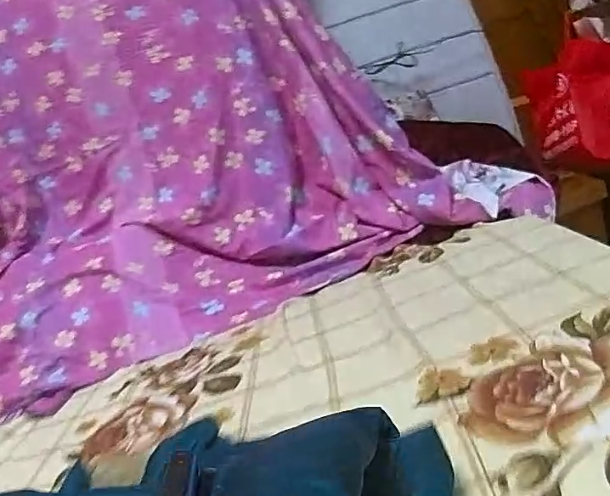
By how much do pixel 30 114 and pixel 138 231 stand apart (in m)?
0.416

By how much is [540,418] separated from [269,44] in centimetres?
95.4

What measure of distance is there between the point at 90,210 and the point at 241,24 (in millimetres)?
567

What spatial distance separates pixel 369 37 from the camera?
4.164 ft

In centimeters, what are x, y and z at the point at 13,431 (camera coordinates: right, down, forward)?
(-51.1, 31.5, 77.7)

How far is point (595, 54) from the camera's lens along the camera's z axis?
100.3 cm

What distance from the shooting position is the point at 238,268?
1160 millimetres

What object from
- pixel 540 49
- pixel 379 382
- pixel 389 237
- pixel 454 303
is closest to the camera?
pixel 379 382

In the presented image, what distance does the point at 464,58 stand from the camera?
1.281m

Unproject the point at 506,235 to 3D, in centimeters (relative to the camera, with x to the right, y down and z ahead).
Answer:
(33.2, -2.9, 82.0)

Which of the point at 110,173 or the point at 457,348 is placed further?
the point at 110,173

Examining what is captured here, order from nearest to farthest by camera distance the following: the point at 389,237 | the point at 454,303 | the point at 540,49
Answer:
the point at 454,303 < the point at 389,237 < the point at 540,49

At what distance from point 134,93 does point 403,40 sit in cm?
68.2

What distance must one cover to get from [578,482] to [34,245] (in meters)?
1.197

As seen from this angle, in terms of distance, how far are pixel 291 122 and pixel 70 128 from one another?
522 mm

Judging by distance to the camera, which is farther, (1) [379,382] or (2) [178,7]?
(2) [178,7]

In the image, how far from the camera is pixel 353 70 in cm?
114.1

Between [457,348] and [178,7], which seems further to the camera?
[178,7]

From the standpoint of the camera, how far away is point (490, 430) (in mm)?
397

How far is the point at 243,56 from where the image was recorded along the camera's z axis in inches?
43.90

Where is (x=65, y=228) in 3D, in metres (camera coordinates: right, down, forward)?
(-0.568, -0.061, 1.167)

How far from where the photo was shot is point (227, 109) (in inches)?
44.71

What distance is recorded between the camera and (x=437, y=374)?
50.9cm
